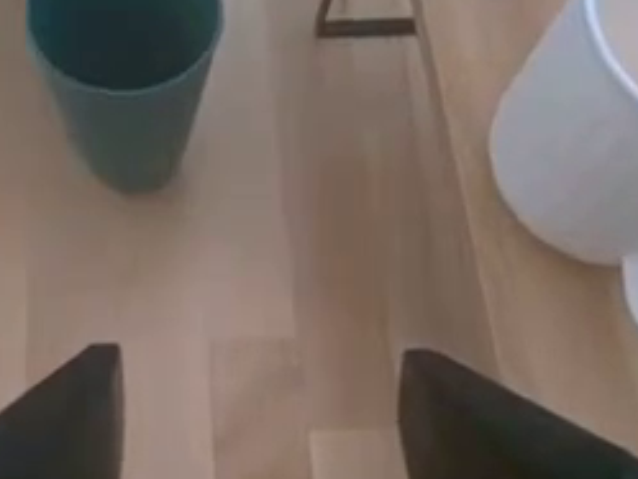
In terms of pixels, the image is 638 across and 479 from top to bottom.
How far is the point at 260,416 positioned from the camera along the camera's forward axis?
42.1cm

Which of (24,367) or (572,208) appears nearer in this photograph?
(572,208)

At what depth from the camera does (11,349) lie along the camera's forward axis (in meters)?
0.409

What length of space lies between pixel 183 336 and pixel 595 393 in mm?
209

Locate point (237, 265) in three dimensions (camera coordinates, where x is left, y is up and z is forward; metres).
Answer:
(0.046, -0.014, 0.451)

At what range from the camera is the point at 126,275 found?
1.433ft

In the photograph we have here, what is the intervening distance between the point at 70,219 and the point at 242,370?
0.125 meters

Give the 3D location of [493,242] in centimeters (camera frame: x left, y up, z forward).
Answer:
(-6.1, -0.1, 31.5)

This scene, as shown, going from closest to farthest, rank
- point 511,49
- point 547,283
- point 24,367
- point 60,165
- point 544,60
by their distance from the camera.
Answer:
point 544,60 < point 547,283 < point 511,49 < point 24,367 < point 60,165

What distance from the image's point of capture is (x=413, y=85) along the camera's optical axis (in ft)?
1.704

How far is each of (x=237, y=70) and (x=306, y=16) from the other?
6.0 centimetres

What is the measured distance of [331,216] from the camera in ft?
1.554

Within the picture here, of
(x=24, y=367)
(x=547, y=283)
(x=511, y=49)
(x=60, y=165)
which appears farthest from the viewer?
(x=60, y=165)

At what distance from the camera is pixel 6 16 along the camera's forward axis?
19.25 inches

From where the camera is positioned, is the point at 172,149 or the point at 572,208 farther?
the point at 172,149

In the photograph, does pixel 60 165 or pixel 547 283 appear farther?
pixel 60 165

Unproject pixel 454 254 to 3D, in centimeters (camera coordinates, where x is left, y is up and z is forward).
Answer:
(-7.2, -0.9, 47.8)

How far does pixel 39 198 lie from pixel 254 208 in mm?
119

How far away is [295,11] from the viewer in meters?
0.528

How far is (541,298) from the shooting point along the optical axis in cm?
31.0

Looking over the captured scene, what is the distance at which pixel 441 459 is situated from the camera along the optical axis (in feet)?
0.313

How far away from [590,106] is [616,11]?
0.116 feet

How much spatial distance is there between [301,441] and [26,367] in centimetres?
14.4
